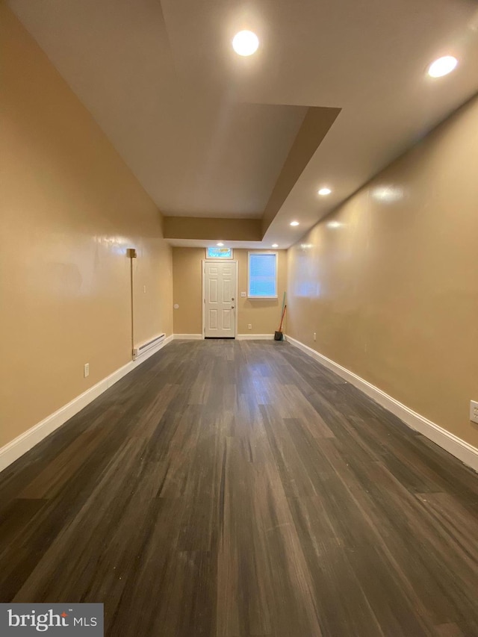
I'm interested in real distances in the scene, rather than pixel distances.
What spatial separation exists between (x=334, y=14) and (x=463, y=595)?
2.33 m

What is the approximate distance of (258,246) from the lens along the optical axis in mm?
6129

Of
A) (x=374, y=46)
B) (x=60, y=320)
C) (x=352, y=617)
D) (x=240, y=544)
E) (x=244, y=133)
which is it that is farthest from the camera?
(x=244, y=133)

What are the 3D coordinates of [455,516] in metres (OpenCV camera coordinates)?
(0.99, 0.90, 1.16)

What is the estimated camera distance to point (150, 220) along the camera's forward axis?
4.38 m

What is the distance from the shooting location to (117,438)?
1.78 m

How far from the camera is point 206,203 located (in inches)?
182

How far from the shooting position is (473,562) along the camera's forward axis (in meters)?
0.95

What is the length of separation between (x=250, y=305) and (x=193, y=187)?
3180 mm

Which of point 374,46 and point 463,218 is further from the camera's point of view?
point 463,218

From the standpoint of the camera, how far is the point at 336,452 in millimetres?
1621

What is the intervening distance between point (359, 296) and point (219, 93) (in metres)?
2.29

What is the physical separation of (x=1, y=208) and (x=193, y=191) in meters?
3.11

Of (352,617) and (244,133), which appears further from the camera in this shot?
(244,133)

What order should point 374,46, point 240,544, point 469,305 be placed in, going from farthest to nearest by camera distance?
point 469,305
point 374,46
point 240,544

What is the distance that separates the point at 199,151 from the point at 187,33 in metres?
1.79

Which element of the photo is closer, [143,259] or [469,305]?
[469,305]

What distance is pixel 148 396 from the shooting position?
2.54 meters

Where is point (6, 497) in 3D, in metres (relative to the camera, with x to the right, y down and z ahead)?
(-1.13, 0.87, 1.24)

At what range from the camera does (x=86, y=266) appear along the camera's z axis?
2316 millimetres

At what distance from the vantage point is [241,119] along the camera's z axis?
2357mm

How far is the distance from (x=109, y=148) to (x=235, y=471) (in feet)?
10.9

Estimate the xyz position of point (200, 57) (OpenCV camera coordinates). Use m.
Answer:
(-0.21, -1.42, 1.38)
